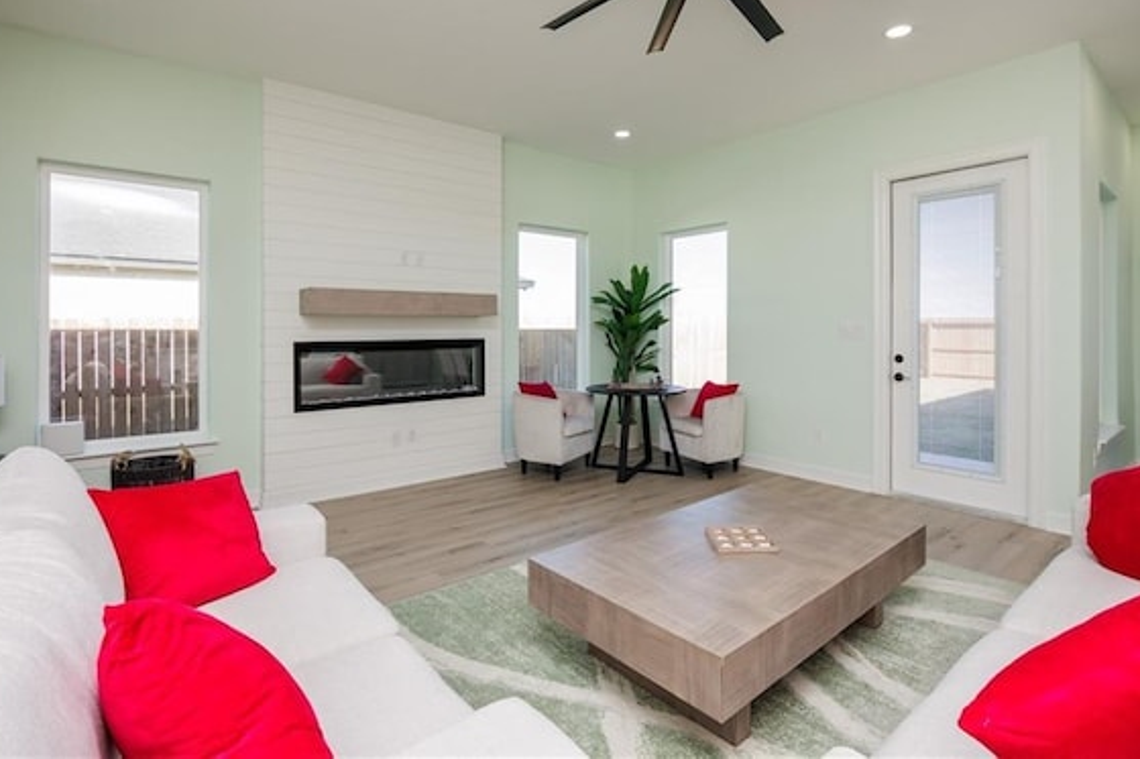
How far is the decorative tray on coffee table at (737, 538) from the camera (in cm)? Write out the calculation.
Endpoints: (707, 540), (771, 540)
Real size ≈ 25.0 cm
Size in pixels = 771 - 707 = 64 px
Focal length ≈ 580 px
Depth = focal length · real size / size in pixels = 580 · 25.0 / 64 = 226.6 cm
